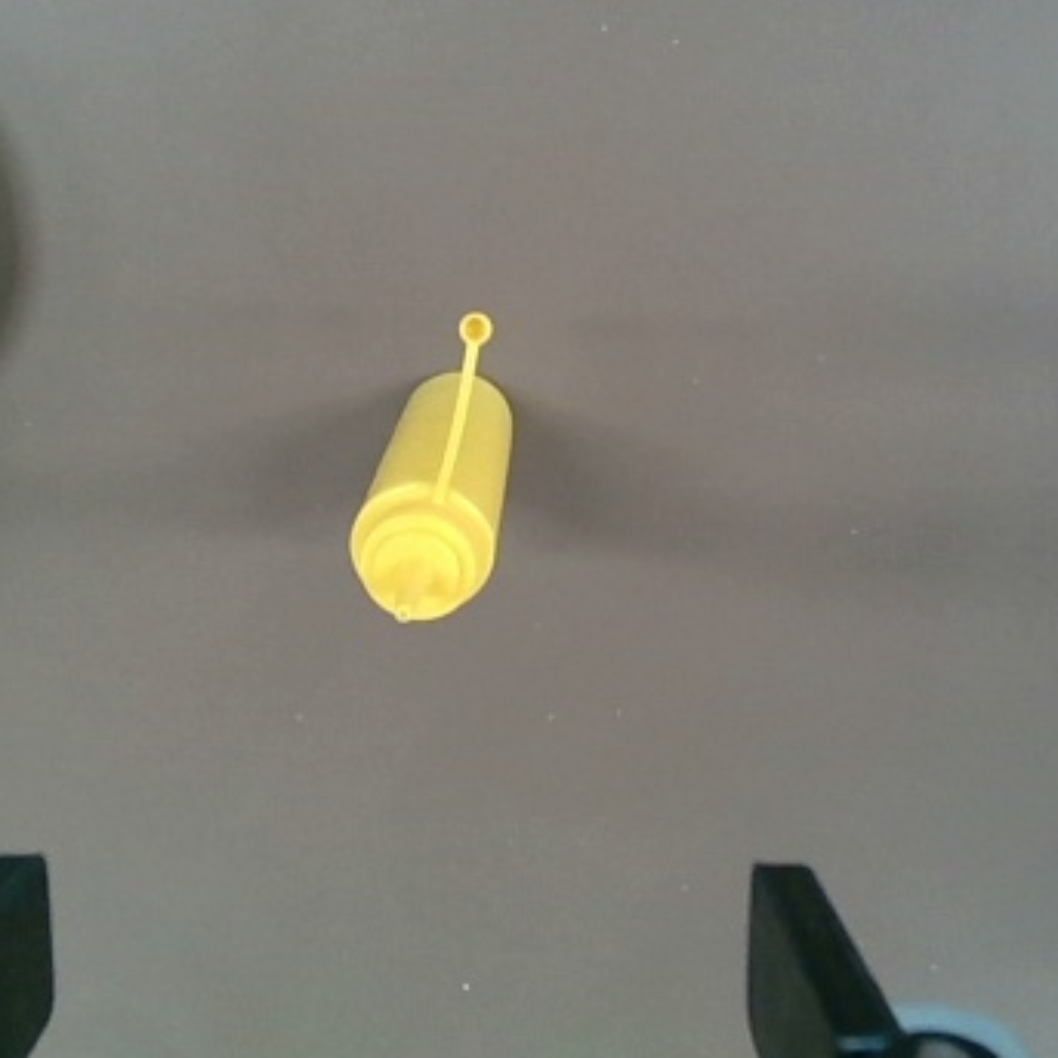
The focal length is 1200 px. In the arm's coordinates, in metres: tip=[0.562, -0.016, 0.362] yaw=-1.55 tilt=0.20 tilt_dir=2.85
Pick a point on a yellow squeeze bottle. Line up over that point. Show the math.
Yellow squeeze bottle: at (424, 535)
Spot straight below the gripper: (507, 336)
Offset right in the image ≈ -0.021 m
Offset up in the image ≈ -0.031 m
Image right, in the arm's axes = (cos(yaw), sin(yaw)) = (cos(-1.55), sin(-1.55)) = (0.021, -1.000)
Image up, in the arm's axes = (-sin(yaw), cos(yaw)) = (1.000, 0.021)
Move = offset right × image right + offset up × image up = -0.021 × (0.021, -1.000) + (-0.031) × (1.000, 0.021) = (-0.031, 0.020) m
Target = tip + move = (0.562, -0.016) + (-0.031, 0.020) = (0.531, 0.004) m
Length of the move = √((-0.031)² + 0.020²) = 0.037 m
Lined up before moving (within 0.02 m)? 0.037 ≥ 0.02, so no
